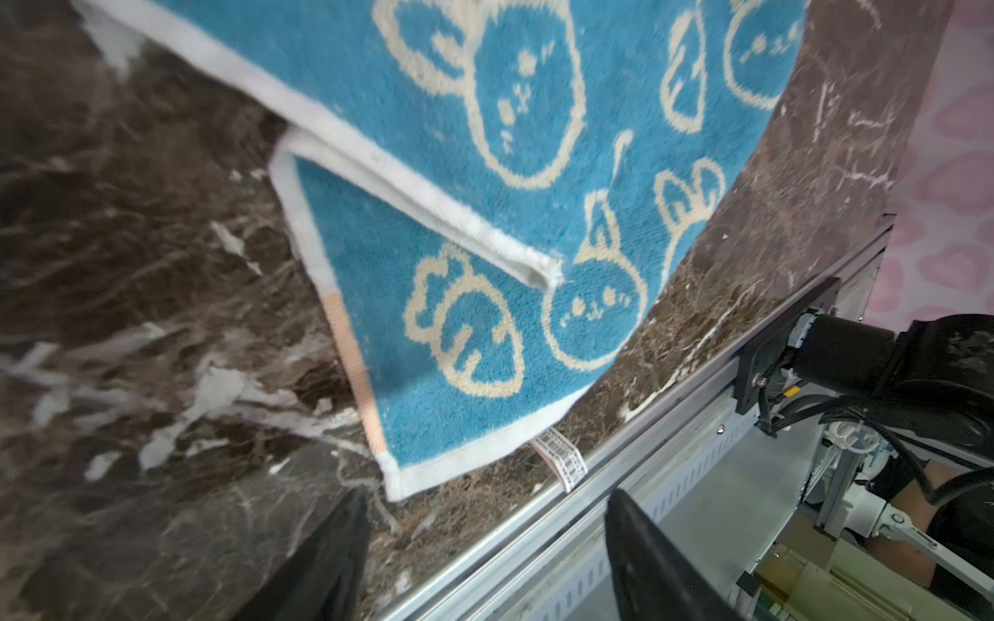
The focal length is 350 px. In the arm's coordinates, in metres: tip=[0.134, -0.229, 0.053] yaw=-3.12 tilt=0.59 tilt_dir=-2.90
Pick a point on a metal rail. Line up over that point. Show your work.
Metal rail: pixel (672, 430)
Where the gripper would land: (413, 419)
Gap right in the image ≈ 0.204 m
Gap up in the image ≈ -0.092 m
Image right, in the arm's axes = (cos(yaw), sin(yaw)) = (cos(-3.12), sin(-3.12)) = (-1.000, -0.022)
Image up, in the arm's axes = (-sin(yaw), cos(yaw)) = (0.022, -1.000)
Move = gap right * image right + gap up * image up = 0.204 * (-1.000, -0.022) + (-0.092) * (0.022, -1.000) = (-0.206, 0.088) m
New position = tip + move = (0.134, -0.229) + (-0.206, 0.088) = (-0.072, -0.141) m
Distance to move = sqrt((-0.206)^2 + 0.088^2) = 0.224 m
Lined up to begin with (within 0.02 m)? 0.224 >= 0.02, so no
